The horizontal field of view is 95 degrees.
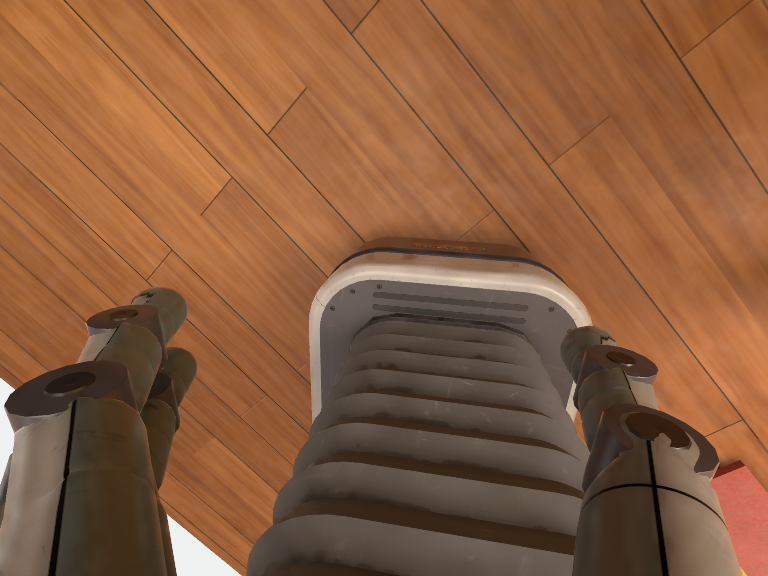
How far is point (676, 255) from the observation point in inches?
28.31

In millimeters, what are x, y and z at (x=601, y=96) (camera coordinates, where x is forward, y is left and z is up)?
(648, -402, 354)

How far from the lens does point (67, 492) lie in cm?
4.4

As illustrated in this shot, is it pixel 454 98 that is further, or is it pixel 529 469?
pixel 454 98

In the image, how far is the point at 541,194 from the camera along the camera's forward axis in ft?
2.357

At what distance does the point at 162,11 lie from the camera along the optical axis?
0.709 meters

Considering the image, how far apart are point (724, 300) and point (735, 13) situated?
52.2cm

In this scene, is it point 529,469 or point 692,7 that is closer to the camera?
point 529,469

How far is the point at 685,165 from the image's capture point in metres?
0.665

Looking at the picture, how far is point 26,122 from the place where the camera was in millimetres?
831

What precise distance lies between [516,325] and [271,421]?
79.3 centimetres

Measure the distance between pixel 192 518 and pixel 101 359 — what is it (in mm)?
1532

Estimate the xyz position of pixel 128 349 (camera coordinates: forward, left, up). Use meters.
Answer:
(0.081, 0.059, -0.014)

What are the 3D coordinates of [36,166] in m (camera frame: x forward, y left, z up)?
(0.866, 0.859, 0.300)

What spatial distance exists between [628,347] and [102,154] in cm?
130.5

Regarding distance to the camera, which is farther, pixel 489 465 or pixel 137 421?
pixel 489 465

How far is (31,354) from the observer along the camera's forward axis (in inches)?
42.58

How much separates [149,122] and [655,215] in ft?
3.601

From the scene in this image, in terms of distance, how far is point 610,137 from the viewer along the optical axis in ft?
2.190

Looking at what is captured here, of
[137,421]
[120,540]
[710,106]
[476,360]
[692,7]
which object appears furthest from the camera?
[710,106]

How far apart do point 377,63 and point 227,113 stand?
1.112ft

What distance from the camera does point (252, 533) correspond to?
1210mm

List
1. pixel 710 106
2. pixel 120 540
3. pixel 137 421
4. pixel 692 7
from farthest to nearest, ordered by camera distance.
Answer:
pixel 710 106, pixel 692 7, pixel 137 421, pixel 120 540
